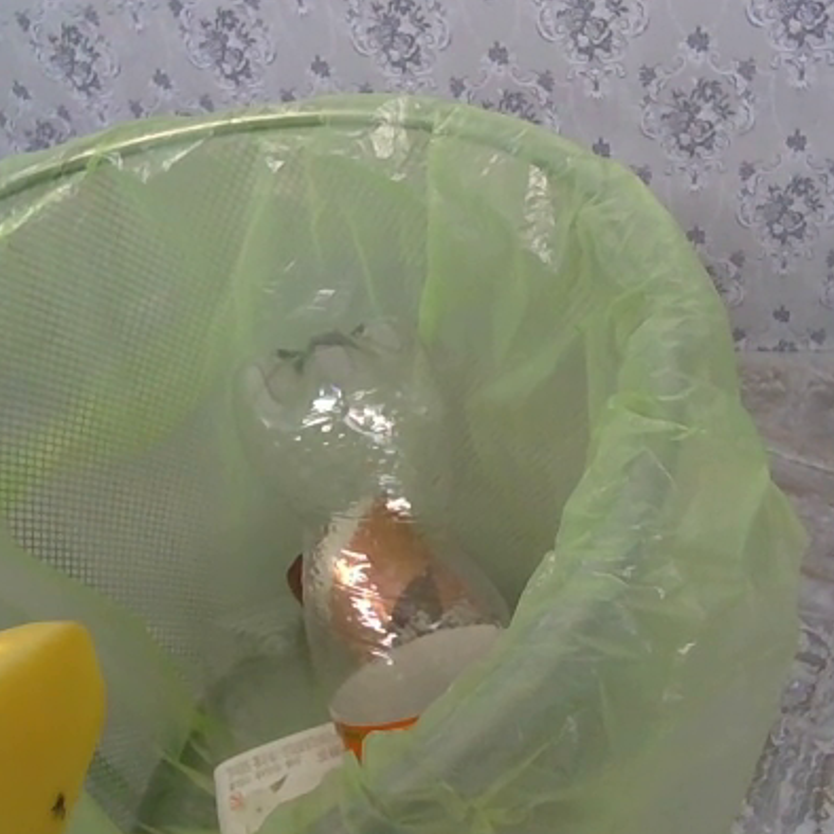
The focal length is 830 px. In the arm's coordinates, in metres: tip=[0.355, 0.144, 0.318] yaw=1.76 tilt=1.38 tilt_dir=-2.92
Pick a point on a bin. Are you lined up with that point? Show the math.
Bin: at (34, 329)
Going straight down, the gripper lands at: (521, 738)
Error right in the image ≈ -0.171 m
Error up in the image ≈ 0.181 m
Image right, in the arm's axes = (cos(yaw), sin(yaw)) = (cos(1.76), sin(1.76)) = (-0.188, 0.982)
Image up, in the arm's axes = (-sin(yaw), cos(yaw)) = (-0.982, -0.188)
Move = error right × image right + error up × image up = -0.171 × (-0.188, 0.982) + 0.181 × (-0.982, -0.188) = (-0.146, -0.202) m
Goal = tip + move = (0.355, 0.144) + (-0.146, -0.202) = (0.209, -0.058) m
Distance to move = √((-0.146)² + (-0.202)²) = 0.249 m
Lined up (within 0.02 m)? 0.249 ≥ 0.02, so no
